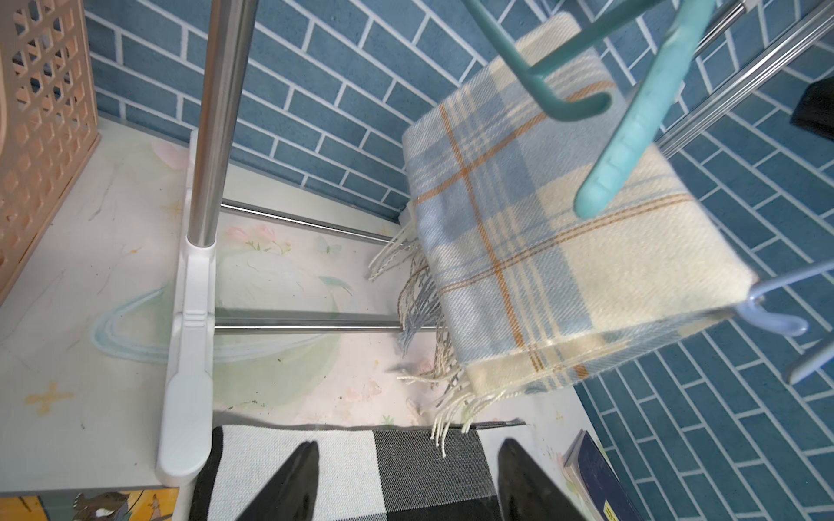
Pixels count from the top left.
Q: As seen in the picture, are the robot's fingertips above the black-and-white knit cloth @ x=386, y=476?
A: Yes
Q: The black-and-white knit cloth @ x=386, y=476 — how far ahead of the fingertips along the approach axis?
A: About 13.3 cm
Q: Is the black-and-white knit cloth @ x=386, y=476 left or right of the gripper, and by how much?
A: Left by 2.3 cm
